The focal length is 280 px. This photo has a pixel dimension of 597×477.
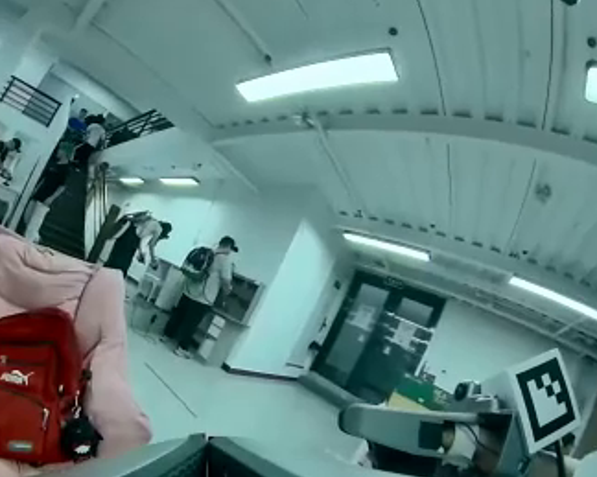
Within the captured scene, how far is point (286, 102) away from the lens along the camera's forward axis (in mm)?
2926

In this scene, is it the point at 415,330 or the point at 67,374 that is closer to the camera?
the point at 67,374

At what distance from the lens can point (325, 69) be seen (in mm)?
1883

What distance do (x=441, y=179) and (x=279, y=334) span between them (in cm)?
282.2

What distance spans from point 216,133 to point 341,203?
205.8 centimetres

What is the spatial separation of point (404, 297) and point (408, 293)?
0.095 meters

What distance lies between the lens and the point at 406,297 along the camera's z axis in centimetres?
525.2

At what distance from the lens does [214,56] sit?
255.3cm

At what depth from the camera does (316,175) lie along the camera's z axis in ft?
13.075

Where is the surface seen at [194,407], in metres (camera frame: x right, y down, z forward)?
(-0.834, 1.463, 1.988)

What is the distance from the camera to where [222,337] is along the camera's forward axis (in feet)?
11.127

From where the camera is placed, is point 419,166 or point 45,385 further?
point 419,166

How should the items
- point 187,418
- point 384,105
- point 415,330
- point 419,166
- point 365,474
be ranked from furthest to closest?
point 415,330 → point 419,166 → point 384,105 → point 187,418 → point 365,474

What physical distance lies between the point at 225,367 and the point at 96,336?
303.5cm

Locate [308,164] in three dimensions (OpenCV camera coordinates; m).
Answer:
(0.148, -0.952, 3.793)

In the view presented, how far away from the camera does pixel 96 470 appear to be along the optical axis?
0.049 meters

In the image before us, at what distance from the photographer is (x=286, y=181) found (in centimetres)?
422.9

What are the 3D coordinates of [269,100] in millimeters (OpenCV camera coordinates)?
(-236, -1476, 2985)

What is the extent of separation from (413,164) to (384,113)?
2.214 feet

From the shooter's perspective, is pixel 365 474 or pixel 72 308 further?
pixel 72 308

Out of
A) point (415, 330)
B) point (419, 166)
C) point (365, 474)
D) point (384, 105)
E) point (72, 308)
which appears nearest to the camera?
point (365, 474)

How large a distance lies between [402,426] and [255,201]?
4210 mm

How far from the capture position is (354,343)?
505.9cm
